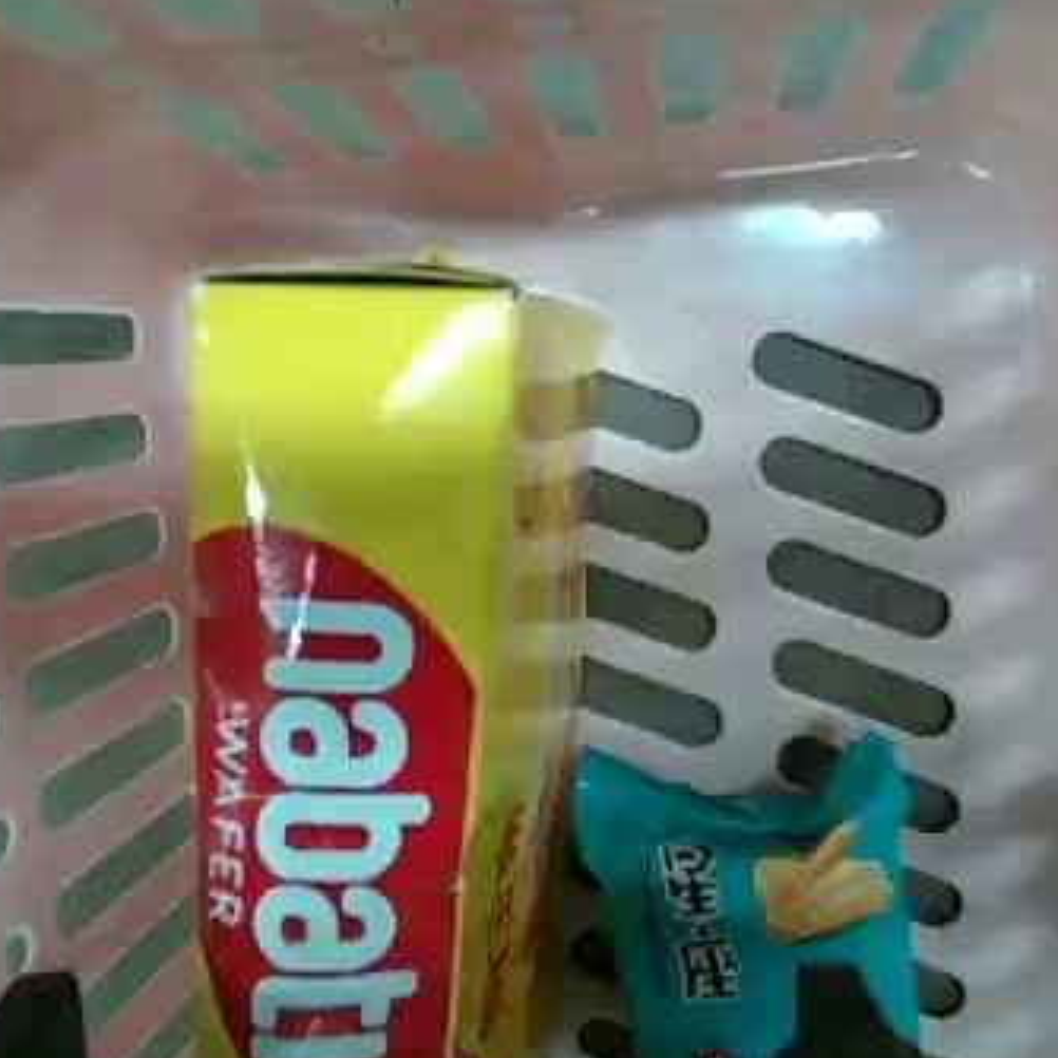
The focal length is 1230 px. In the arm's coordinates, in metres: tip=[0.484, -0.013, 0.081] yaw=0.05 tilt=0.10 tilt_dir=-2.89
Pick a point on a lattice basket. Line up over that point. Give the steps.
Lattice basket: pixel (1024, 159)
Spot straight below the gripper: (449, 976)
Error right in the image ≈ 0.084 m
Error up in the image ≈ 0.109 m
Image right, in the arm's axes = (cos(yaw), sin(yaw)) = (cos(0.05), sin(0.05)) = (0.999, 0.050)
Image up, in the arm's axes = (-sin(yaw), cos(yaw)) = (-0.050, 0.999)
Move = error right × image right + error up × image up = 0.084 × (0.999, 0.050) + 0.109 × (-0.050, 0.999) = (0.078, 0.113) m
New position = tip + move = (0.484, -0.013) + (0.078, 0.113) = (0.562, 0.100) m
Length of the move = √(0.078² + 0.113²) = 0.137 m
Already lined up (within 0.02 m)? 0.137 ≥ 0.02, so no
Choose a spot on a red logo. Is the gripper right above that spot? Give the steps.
Red logo: pixel (334, 698)
Spot straight below the gripper: (449, 976)
Error right in the image ≈ -0.009 m
Error up in the image ≈ 0.041 m
Image right, in the arm's axes = (cos(yaw), sin(yaw)) = (cos(0.05), sin(0.05)) = (0.999, 0.050)
Image up, in the arm's axes = (-sin(yaw), cos(yaw)) = (-0.050, 0.999)
Move = error right × image right + error up × image up = -0.009 × (0.999, 0.050) + 0.041 × (-0.050, 0.999) = (-0.011, 0.041) m
New position = tip + move = (0.484, -0.013) + (-0.011, 0.041) = (0.473, 0.028) m
Length of the move = √((-0.011)² + 0.041²) = 0.042 m
Lined up (within 0.02 m)? 0.042 ≥ 0.02, so no
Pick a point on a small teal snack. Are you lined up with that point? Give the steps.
Small teal snack: pixel (749, 888)
Spot straight below the gripper: (449, 976)
Error right in the image ≈ 0.041 m
Error up in the image ≈ -0.003 m
Image right, in the arm's axes = (cos(yaw), sin(yaw)) = (cos(0.05), sin(0.05)) = (0.999, 0.050)
Image up, in the arm's axes = (-sin(yaw), cos(yaw)) = (-0.050, 0.999)
Move = error right × image right + error up × image up = 0.041 × (0.999, 0.050) + (-0.003) × (-0.050, 0.999) = (0.041, -0.001) m
New position = tip + move = (0.484, -0.013) + (0.041, -0.001) = (0.525, -0.014) m
Length of the move = √(0.041² + (-0.001)²) = 0.041 m
Lined up (within 0.02 m)? 0.041 ≥ 0.02, so no
